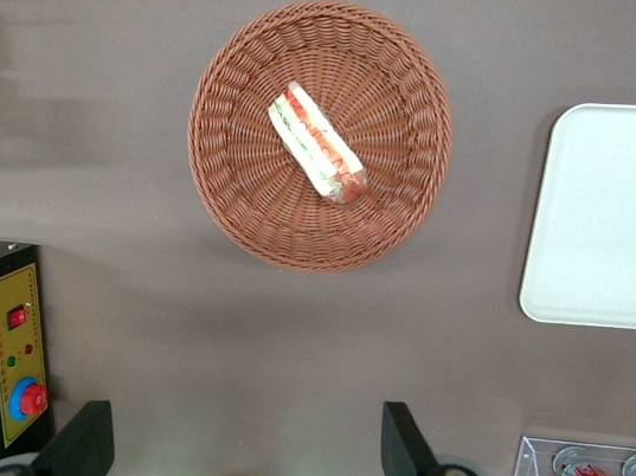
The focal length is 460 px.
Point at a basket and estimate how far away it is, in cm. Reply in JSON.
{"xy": [233, 197], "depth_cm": 56.8}
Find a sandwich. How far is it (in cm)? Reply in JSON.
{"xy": [314, 143], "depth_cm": 47.4}
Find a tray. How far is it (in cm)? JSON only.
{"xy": [602, 222], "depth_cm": 55.0}
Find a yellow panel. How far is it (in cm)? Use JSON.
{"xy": [14, 349], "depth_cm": 59.5}
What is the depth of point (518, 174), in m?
0.547
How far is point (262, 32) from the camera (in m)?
0.488
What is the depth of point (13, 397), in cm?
59.7
